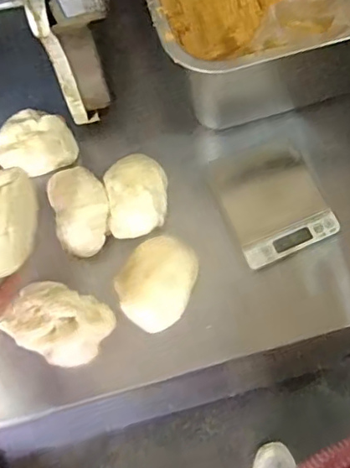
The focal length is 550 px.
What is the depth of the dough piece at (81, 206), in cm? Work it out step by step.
Endpoints: (70, 167), (92, 256)
Real size ≈ 9.2 cm
Size in pixels = √((92 - 70)² + (256 - 167)²) = 92 px
Distance from the camera = focal length × real size / size in pixels = 550 × 9.2 / 92 = 55.0 cm
